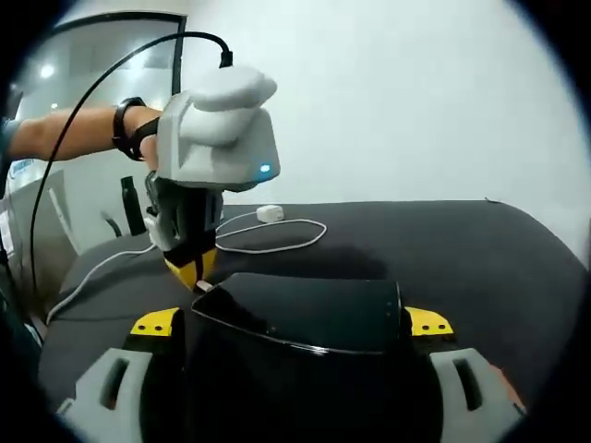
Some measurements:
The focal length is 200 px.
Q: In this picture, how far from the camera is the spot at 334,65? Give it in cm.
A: approx. 40.2 cm
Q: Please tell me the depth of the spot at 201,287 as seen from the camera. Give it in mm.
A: approx. 173 mm
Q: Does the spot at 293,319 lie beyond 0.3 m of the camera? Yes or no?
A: no
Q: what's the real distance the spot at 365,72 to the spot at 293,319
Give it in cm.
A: approx. 54.3 cm
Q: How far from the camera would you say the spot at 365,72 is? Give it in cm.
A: approx. 36.8 cm
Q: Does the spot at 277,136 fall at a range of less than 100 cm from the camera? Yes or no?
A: yes
